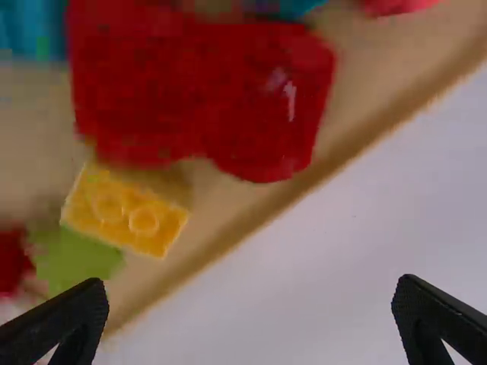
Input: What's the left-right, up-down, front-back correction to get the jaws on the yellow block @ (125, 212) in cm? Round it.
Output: To get to the yellow block @ (125, 212): 6 centimeters left, 0 centimeters up and 4 centimeters forward.
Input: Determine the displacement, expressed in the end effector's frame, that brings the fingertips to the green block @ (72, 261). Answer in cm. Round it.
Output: The hand-frame displacement from the fingertips to the green block @ (72, 261) is 8 centimeters left, 2 centimeters down and 4 centimeters forward.
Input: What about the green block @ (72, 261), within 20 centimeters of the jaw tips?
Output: yes
